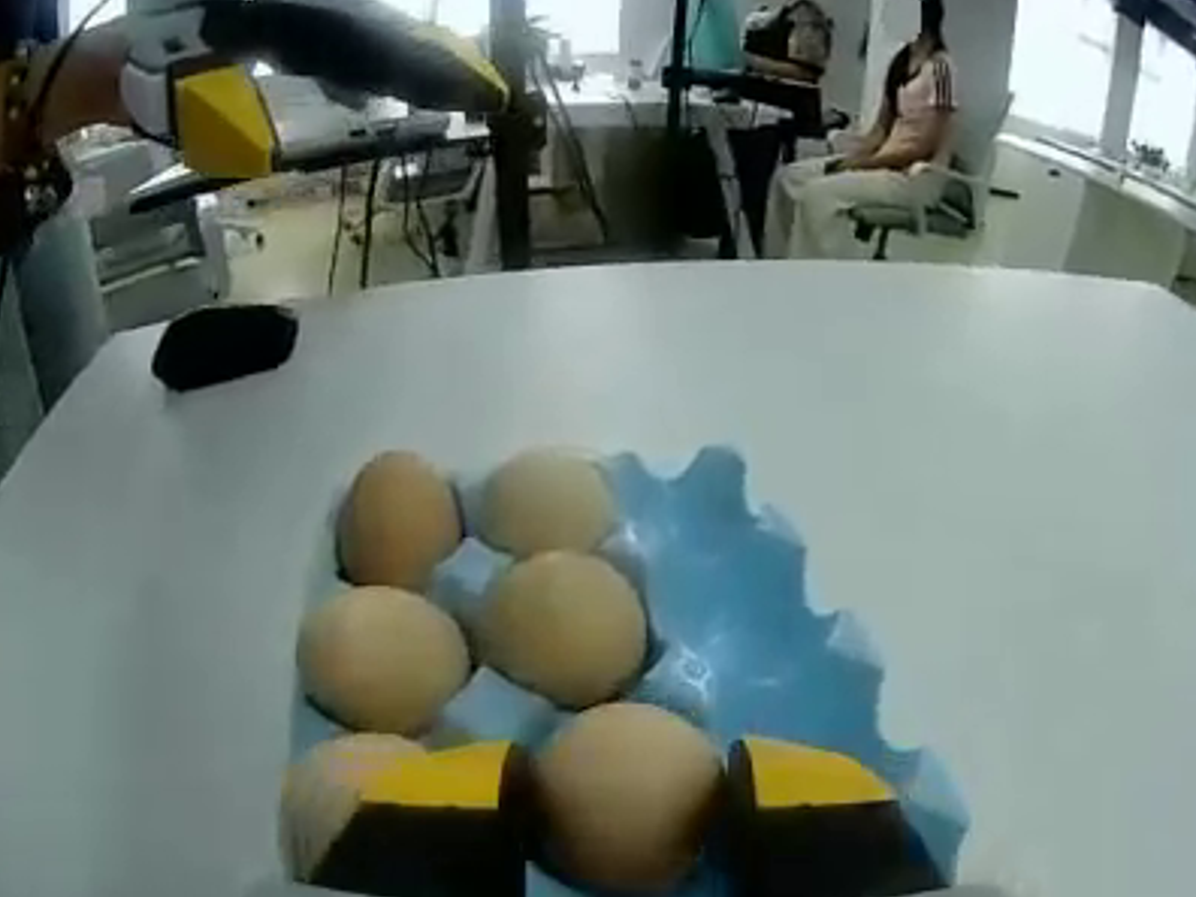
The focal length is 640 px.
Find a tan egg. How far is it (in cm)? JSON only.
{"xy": [629, 774], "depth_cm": 10.4}
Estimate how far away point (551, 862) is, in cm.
10.1
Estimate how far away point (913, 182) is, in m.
1.599
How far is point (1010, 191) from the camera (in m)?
2.536
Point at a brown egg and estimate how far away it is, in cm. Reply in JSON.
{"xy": [548, 499], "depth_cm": 17.7}
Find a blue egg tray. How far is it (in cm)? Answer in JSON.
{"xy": [762, 665], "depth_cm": 15.9}
